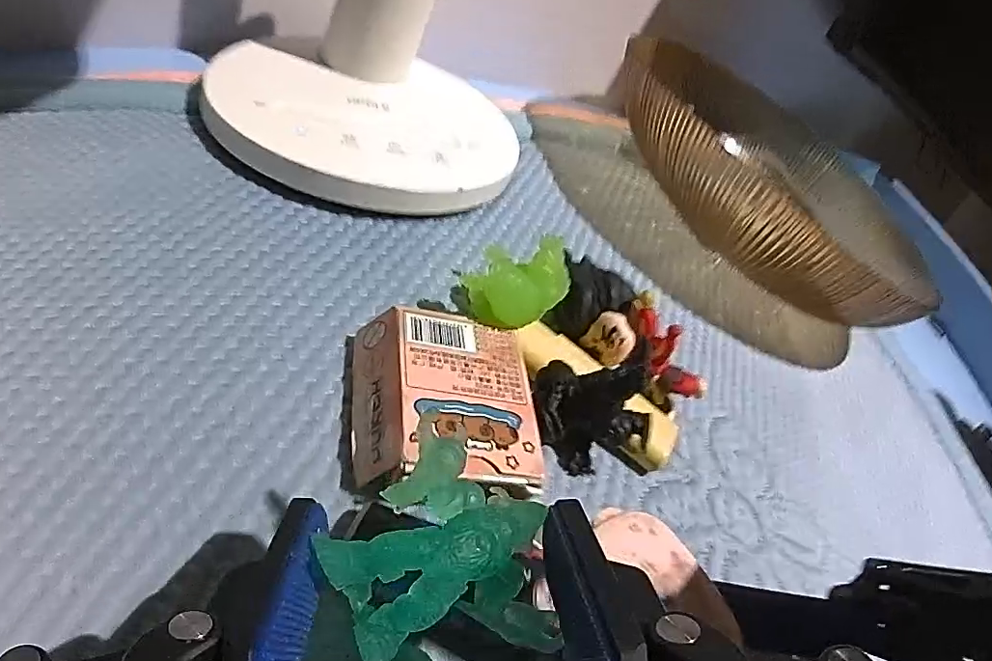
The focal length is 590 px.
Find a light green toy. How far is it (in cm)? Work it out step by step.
Pixel: (515, 288)
Endpoints: (466, 293), (569, 275)
Span in the image = sqrt((569 - 466)**2 + (293 - 275)**2) = 105 px
Physical span ~ 3.3 cm
Depth = focal length * physical span / span in the image = 590 * 3.3 / 105 = 18.5 cm
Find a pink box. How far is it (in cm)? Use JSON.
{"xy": [448, 403], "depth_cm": 15.5}
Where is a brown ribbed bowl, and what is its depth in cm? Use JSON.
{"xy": [757, 201], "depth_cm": 24.0}
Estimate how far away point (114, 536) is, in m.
0.12
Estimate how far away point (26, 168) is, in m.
0.18
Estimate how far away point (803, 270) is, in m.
0.25
